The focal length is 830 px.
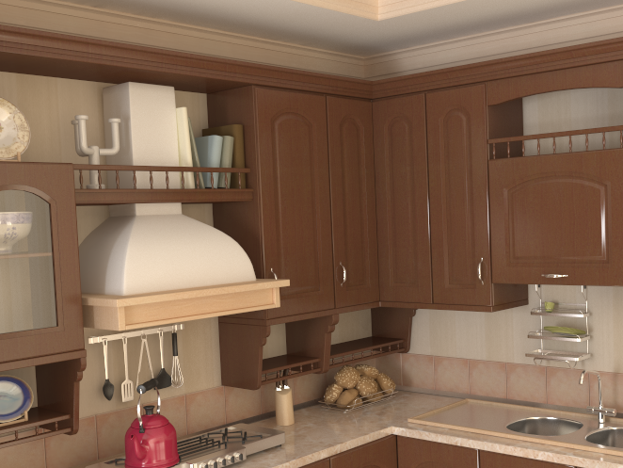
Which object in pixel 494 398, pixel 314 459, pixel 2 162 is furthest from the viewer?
pixel 494 398

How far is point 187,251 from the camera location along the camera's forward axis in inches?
119

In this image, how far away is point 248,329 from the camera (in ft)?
11.2

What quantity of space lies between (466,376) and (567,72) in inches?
58.8

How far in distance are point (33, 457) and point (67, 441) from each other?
13cm

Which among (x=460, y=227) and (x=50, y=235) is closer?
(x=50, y=235)

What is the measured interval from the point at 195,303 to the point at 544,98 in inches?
68.2

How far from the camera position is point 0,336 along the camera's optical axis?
2.56 m

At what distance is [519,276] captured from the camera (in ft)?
10.9

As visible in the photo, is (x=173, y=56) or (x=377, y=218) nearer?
(x=173, y=56)

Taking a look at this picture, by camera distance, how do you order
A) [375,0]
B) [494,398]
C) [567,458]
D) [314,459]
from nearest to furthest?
[567,458] → [314,459] → [375,0] → [494,398]

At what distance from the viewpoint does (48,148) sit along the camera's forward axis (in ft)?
9.89

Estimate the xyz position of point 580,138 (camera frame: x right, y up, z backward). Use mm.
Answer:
(1121, 398, -3429)

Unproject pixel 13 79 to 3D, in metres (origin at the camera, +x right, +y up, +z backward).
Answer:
(-1.00, 0.52, -2.93)

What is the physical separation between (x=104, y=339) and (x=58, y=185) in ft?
2.22

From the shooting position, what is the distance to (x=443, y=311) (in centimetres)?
395

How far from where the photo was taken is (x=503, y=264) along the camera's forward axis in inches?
132

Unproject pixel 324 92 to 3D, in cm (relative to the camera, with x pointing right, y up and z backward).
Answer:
(6, 60, -359)

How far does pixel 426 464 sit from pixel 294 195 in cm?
122

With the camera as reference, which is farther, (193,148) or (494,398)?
(494,398)

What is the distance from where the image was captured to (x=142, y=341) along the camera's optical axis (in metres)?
3.23

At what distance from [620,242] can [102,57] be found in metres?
1.93

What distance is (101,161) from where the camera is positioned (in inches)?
124
